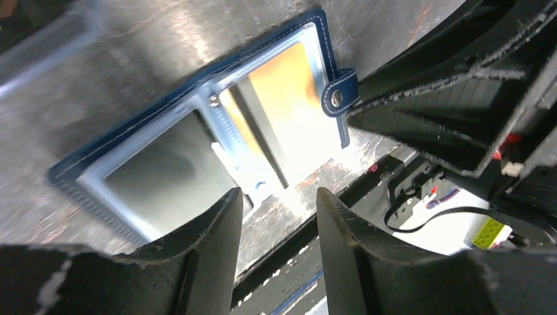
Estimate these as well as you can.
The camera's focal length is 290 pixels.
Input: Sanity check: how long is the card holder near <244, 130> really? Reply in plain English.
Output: I'd say 161 mm.
